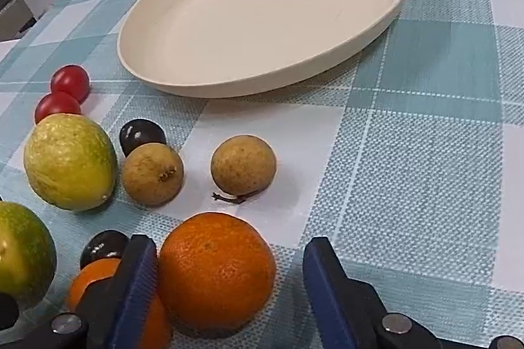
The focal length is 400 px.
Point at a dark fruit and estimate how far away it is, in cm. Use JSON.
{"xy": [139, 132], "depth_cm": 21.3}
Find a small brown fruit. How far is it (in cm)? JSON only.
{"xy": [153, 169], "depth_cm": 18.7}
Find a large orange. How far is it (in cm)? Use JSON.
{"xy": [218, 265], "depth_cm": 11.3}
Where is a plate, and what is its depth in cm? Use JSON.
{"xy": [272, 6], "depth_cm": 28.1}
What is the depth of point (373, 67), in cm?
20.8
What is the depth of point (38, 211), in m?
0.242
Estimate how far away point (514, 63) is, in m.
0.172
